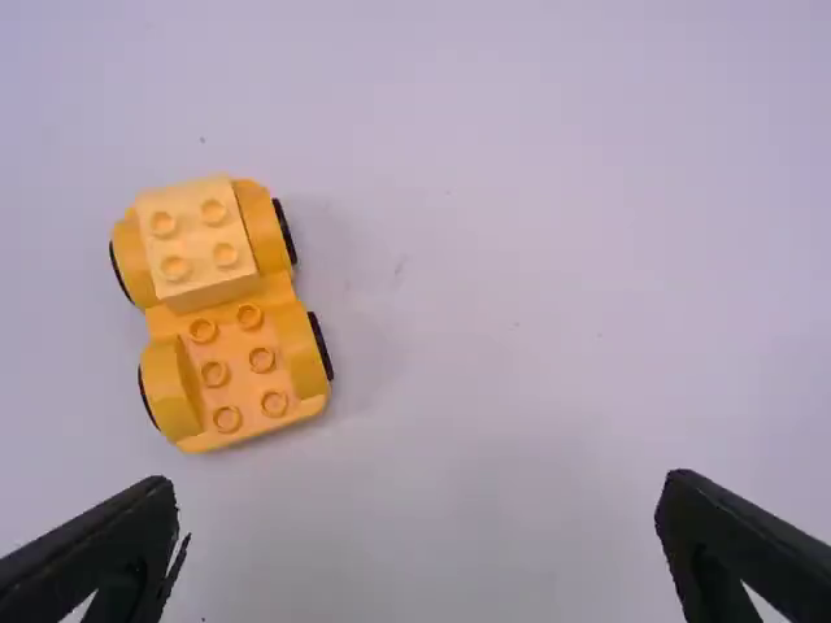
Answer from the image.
Question: The light yellow block sideways from the fingers: how far?
Answer: Left by 7.2 cm.

Question: if the hand moves 5.1 cm straight ahead, does it still fall short of the light yellow block
Answer: Yes.

Question: Could you tell me how far to the left or right the little yellow car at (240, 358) is from the fingers?
Answer: Left by 6.1 cm.

